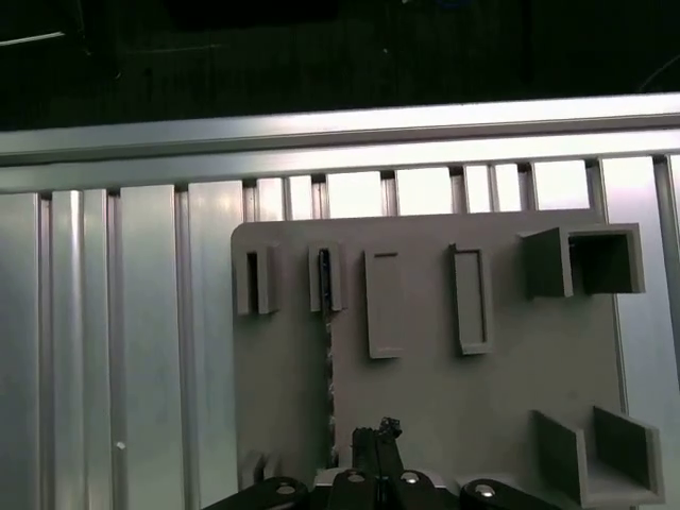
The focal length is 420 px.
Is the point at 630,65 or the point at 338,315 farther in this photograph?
the point at 630,65

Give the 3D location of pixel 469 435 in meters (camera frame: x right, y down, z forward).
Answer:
(0.070, 0.094, 0.226)

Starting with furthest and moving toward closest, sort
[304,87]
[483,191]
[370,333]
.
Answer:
[304,87], [483,191], [370,333]

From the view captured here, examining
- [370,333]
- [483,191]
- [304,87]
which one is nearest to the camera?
[370,333]

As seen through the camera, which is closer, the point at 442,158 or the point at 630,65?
the point at 442,158

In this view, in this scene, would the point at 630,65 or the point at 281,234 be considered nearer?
the point at 281,234

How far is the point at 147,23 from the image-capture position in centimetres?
106.9

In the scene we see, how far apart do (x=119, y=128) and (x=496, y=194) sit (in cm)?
21.9

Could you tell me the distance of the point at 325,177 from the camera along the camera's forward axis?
241 mm

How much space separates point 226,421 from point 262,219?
0.373 ft

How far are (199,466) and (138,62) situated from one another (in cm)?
112.6

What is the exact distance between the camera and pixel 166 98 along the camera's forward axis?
105.8 centimetres

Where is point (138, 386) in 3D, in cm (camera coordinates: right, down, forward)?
(-11.1, 7.0, 23.2)

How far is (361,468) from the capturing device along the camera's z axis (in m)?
0.13

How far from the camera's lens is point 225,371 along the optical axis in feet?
0.76

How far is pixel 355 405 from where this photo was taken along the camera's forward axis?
226 millimetres

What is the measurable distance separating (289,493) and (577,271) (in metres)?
0.20

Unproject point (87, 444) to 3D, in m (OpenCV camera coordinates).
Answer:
(-0.140, 0.102, 0.232)

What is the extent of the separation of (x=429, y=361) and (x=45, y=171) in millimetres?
242

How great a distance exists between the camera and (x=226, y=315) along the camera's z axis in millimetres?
233

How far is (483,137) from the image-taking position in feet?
0.80

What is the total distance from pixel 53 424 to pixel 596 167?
1.122 feet

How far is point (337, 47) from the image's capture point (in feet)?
3.50
